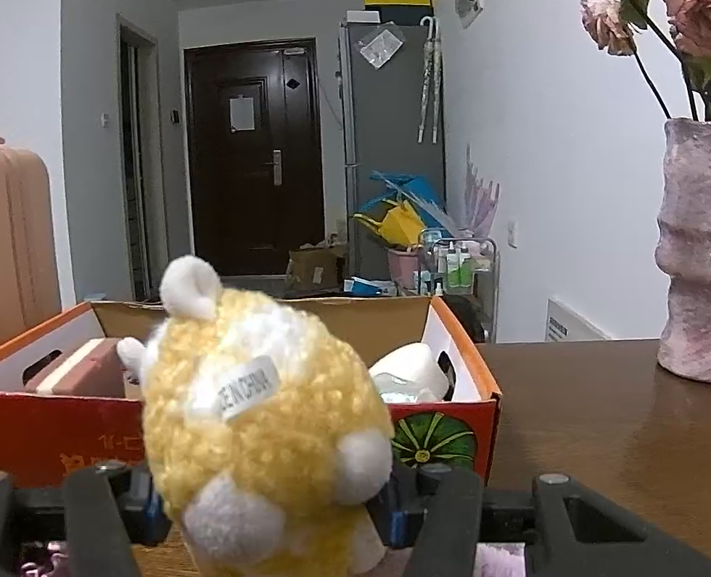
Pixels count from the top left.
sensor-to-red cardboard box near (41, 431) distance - 0.26 metres
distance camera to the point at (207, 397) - 0.09 metres
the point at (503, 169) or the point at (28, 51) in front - the point at (503, 169)
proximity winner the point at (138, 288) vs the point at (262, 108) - the point at (138, 288)
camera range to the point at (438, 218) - 2.31 metres
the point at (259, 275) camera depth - 4.82 metres
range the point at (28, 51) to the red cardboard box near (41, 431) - 2.88 metres
